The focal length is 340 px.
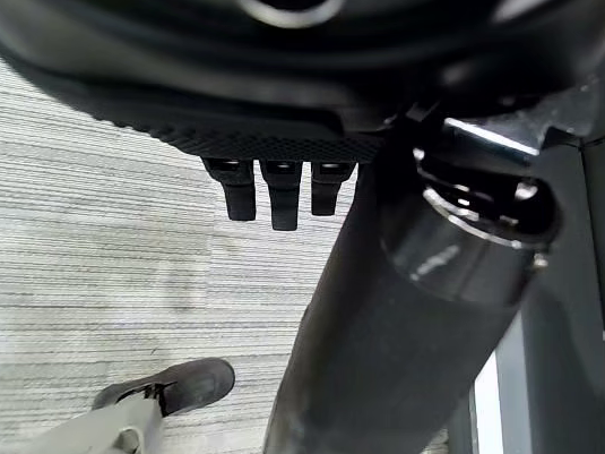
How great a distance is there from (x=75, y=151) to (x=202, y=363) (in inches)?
15.34

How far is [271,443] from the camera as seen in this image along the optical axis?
0.131m

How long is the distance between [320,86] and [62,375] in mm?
590

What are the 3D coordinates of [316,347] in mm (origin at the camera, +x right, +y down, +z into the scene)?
(4, 34, 98)

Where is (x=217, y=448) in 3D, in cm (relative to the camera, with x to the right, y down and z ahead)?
(-13.0, 34.4, 55.3)

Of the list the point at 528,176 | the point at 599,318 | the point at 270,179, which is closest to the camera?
the point at 528,176

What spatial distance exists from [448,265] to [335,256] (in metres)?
0.033

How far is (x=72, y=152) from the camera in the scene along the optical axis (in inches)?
22.41

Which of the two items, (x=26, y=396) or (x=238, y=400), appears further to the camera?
(x=238, y=400)

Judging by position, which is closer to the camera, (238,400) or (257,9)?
(257,9)

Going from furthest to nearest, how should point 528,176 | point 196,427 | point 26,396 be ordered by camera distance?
point 196,427, point 26,396, point 528,176

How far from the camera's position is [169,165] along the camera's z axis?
613 mm

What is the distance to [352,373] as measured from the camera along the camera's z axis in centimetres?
8.8

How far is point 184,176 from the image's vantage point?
618mm

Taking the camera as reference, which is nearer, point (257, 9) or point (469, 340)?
point (257, 9)

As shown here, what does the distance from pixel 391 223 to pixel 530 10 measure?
4.1cm

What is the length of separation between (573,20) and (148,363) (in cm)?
59.9

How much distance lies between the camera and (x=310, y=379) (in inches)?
3.96

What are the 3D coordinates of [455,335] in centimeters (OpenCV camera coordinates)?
(3.3, 2.3, 7.4)

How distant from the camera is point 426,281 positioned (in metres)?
0.069

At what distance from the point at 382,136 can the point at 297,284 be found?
0.587 metres

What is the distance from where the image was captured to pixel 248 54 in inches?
1.97

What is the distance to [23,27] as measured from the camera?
1.95 inches
